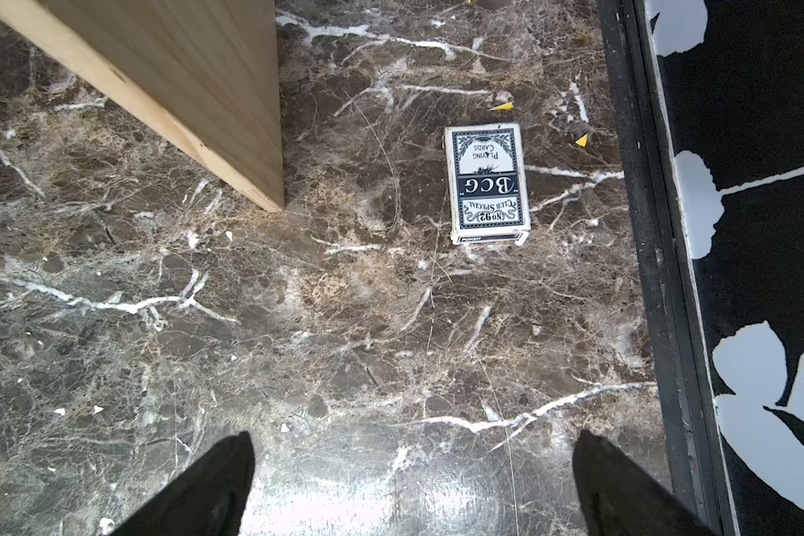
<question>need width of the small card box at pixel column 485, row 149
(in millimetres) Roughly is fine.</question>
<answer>65 mm</answer>
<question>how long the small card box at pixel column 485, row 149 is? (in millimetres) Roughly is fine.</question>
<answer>95 mm</answer>
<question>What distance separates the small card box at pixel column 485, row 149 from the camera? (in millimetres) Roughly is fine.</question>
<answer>288 mm</answer>
